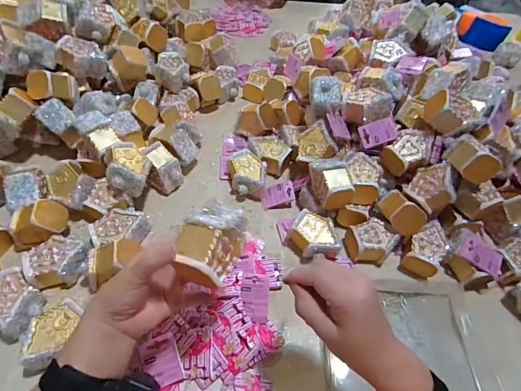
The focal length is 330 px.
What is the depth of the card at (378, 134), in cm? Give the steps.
Edges: (360, 139), (397, 127)
Actual span ≈ 7.0 cm
Span in pixels = √((397 - 360)² + (139 - 127)²) = 39 px
Depth = focal length × actual span / span in pixels = 330 × 7.0 / 39 = 59.2 cm
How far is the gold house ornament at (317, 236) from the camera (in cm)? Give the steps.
Edges: (287, 237), (338, 237)
Actual span ≈ 8.3 cm
Span in pixels = 338 - 287 = 51 px
Depth = focal length × actual span / span in pixels = 330 × 8.3 / 51 = 53.7 cm
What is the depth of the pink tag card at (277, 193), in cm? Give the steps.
Edges: (260, 200), (294, 191)
Actual span ≈ 6.4 cm
Span in pixels = √((294 - 260)² + (200 - 191)²) = 35 px
Depth = focal length × actual span / span in pixels = 330 × 6.4 / 35 = 60.3 cm
